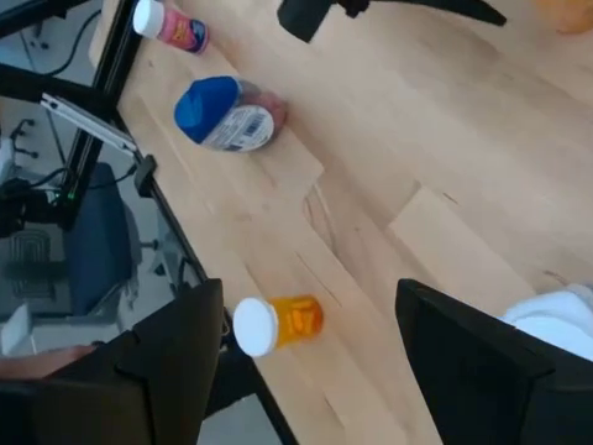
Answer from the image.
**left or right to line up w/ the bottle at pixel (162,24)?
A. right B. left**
B

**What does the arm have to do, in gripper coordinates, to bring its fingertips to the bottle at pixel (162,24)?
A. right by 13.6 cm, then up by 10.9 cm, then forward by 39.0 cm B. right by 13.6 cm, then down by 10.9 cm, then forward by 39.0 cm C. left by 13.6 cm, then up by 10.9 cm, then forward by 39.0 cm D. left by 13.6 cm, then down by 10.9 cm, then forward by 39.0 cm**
C

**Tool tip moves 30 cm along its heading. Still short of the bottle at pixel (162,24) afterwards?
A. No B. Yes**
B

